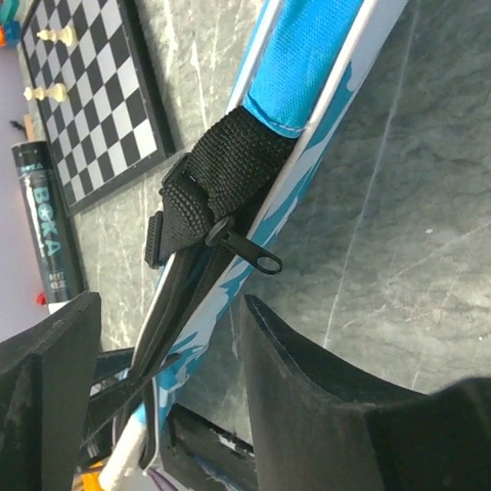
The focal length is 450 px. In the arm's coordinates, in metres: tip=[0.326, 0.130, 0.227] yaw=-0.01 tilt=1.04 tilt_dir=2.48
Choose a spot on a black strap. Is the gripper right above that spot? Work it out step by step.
Black strap: at (221, 173)
Where the gripper would land: (462, 206)
Offset right in the image ≈ -0.051 m
Offset up in the image ≈ 0.028 m
Image right, in the arm's axes = (cos(yaw), sin(yaw)) = (cos(-0.01), sin(-0.01)) = (1.000, -0.010)
Image up, in the arm's axes = (-sin(yaw), cos(yaw)) = (0.010, 1.000)
Move = offset right × image right + offset up × image up = -0.051 × (1.000, -0.010) + 0.028 × (0.010, 1.000) = (-0.051, 0.029) m
Target = tip + move = (0.326, 0.130) + (-0.051, 0.029) = (0.275, 0.159) m
Length of the move = √((-0.051)² + 0.029²) = 0.059 m
Lined up (within 0.02 m)? 0.059 ≥ 0.02, so no
